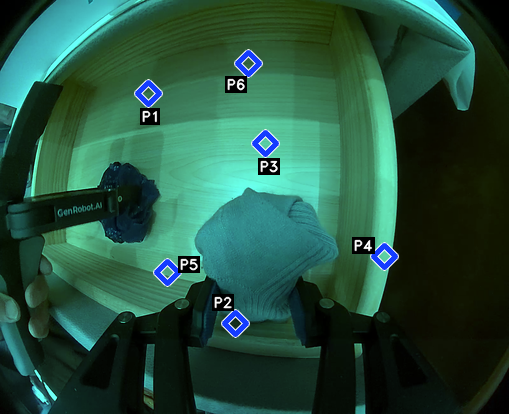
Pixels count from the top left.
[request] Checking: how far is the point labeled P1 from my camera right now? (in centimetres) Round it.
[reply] 18 cm
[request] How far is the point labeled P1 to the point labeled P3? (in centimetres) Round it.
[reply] 16 cm
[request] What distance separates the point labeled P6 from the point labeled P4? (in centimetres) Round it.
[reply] 22 cm
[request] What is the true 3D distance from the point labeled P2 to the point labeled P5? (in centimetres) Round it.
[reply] 11 cm
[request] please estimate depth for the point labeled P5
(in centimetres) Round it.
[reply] 19 cm
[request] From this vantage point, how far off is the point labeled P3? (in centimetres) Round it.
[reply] 17 cm
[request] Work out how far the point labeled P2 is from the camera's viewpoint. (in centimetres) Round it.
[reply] 11 cm
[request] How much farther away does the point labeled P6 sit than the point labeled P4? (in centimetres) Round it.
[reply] 7 cm
